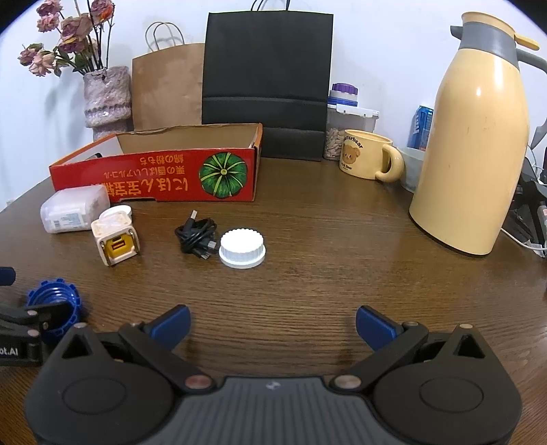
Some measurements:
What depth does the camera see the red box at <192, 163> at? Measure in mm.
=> approx. 281 millimetres
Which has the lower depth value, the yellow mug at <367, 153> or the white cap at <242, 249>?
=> the white cap
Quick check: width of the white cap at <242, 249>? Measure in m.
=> approx. 0.039 metres
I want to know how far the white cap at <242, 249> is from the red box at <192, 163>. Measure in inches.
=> approx. 5.6 inches
